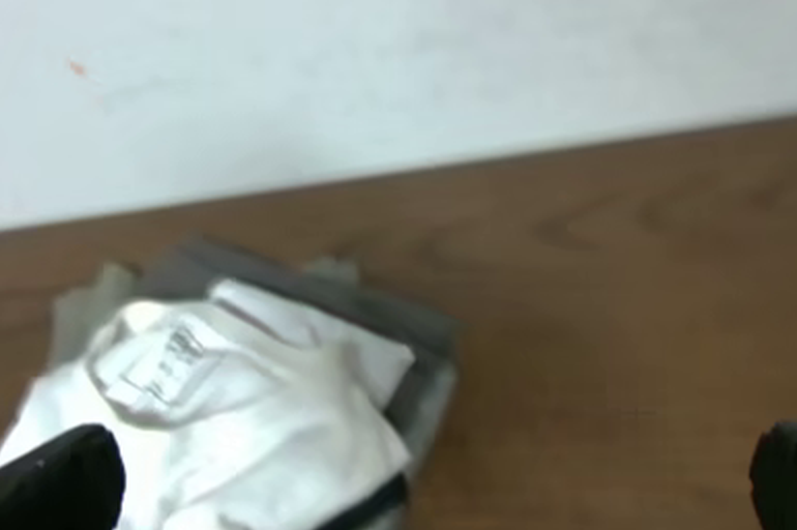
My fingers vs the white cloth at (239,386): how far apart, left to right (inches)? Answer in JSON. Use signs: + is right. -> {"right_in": -4.4}
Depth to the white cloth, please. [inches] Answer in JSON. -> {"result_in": 14.8}
